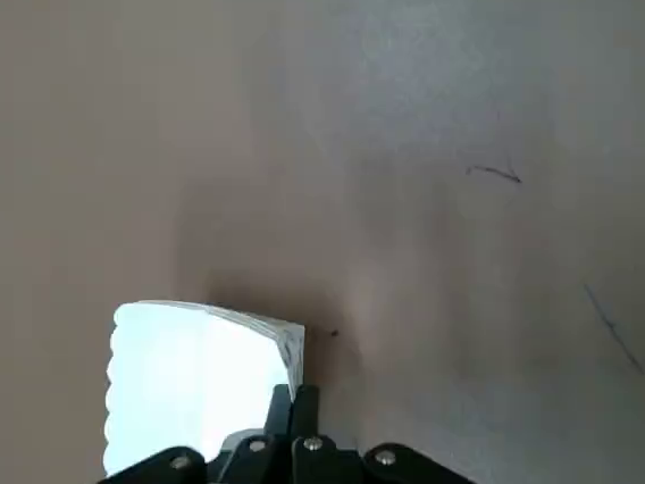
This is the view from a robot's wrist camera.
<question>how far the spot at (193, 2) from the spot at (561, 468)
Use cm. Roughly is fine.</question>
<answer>approximately 26 cm</answer>
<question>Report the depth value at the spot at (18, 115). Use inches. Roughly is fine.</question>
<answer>approximately 9 in</answer>
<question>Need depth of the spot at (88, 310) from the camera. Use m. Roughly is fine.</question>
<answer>approximately 0.25 m</answer>
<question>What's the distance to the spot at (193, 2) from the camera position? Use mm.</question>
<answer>approximately 197 mm</answer>
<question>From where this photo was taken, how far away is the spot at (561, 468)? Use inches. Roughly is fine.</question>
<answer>approximately 7 in</answer>
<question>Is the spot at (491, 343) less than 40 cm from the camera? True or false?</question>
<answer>true</answer>
